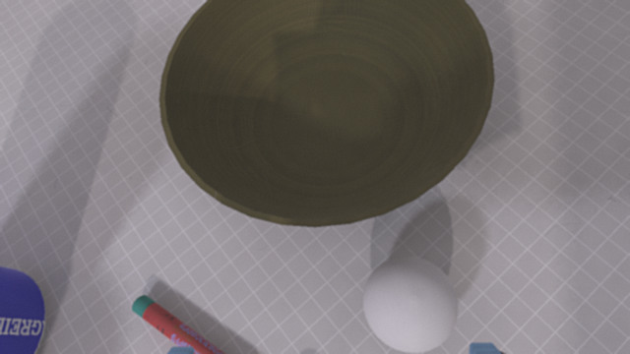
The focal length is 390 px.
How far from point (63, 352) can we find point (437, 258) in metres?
0.195

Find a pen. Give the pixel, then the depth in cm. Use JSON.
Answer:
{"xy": [171, 326], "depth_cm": 18.7}

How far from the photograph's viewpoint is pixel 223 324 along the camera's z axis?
194 mm

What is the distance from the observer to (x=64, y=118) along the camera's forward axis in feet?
0.845

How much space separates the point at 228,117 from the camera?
8.73 inches

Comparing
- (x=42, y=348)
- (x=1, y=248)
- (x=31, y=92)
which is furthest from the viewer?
(x=31, y=92)

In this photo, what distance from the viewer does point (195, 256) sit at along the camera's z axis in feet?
0.687

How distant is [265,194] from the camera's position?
193 mm

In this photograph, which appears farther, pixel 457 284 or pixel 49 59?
pixel 49 59

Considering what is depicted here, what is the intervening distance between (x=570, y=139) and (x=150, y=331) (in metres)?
0.242

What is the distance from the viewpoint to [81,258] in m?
0.217

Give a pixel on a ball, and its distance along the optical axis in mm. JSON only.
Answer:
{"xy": [410, 304], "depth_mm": 149}

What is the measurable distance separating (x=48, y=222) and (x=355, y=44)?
0.692 feet

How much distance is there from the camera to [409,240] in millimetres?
198

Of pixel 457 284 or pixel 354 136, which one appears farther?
pixel 354 136

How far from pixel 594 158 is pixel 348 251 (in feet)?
0.448

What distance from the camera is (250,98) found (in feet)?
0.766

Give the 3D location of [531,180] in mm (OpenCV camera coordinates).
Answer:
(112, 2, 203)

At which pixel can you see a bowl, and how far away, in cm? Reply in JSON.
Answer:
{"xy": [325, 103], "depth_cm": 23.2}

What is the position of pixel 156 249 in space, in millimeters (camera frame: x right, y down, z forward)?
(-87, 40, 214)
